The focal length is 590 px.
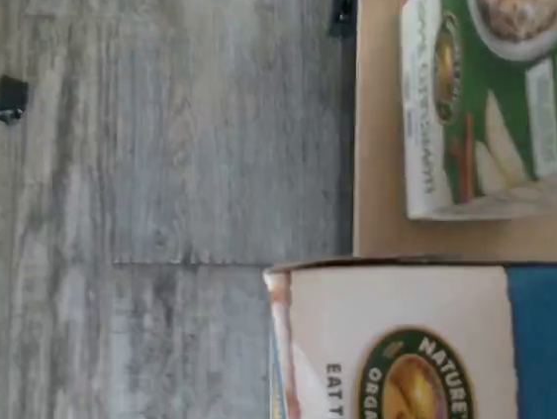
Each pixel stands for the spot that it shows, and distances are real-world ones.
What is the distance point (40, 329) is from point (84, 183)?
0.348 feet

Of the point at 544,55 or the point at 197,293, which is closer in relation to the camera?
the point at 544,55

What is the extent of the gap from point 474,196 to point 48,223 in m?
0.30

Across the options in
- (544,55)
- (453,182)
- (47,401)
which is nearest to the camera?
(544,55)

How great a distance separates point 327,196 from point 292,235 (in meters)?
0.04

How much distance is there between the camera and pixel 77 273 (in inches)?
16.61

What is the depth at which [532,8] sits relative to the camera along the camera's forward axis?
0.20 meters

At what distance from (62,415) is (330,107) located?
28.9cm

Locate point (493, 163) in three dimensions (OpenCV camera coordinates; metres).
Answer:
(0.085, -0.018, 0.237)

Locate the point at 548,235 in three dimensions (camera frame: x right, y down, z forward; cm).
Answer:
(16.3, 1.6, 36.1)

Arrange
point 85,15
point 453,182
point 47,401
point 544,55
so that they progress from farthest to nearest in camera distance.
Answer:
point 85,15, point 47,401, point 453,182, point 544,55

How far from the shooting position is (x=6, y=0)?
0.45 metres

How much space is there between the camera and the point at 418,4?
326 millimetres

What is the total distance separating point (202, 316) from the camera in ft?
1.39

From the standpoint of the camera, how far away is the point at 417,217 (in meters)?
0.34

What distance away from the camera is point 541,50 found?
199 millimetres

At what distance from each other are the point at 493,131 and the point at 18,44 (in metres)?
0.35

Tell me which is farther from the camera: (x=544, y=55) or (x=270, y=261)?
(x=270, y=261)

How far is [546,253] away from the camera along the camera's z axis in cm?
35.9

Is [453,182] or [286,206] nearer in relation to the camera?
[453,182]

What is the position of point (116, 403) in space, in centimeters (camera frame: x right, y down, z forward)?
(-11.3, 13.5, 41.2)

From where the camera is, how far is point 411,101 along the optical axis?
33.9cm

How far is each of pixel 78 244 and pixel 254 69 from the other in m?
0.18
